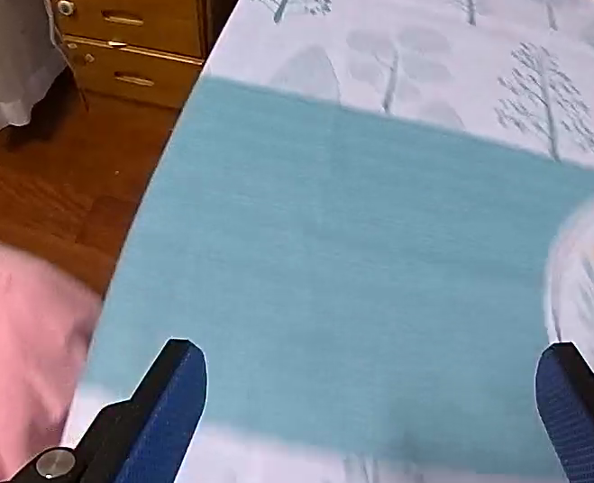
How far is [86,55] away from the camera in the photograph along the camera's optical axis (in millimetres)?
1267

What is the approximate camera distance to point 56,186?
4.504 ft

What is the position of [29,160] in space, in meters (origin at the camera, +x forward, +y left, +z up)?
(1.403, 0.751, 0.211)

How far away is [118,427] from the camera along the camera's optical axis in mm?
89

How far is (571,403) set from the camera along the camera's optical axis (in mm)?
89

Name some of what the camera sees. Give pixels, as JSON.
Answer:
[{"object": "bed", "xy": [437, 244]}]

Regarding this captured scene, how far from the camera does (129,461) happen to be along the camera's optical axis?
83 millimetres

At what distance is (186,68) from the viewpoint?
1.237m

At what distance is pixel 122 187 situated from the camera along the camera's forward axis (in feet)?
4.524

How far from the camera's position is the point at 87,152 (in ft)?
4.653
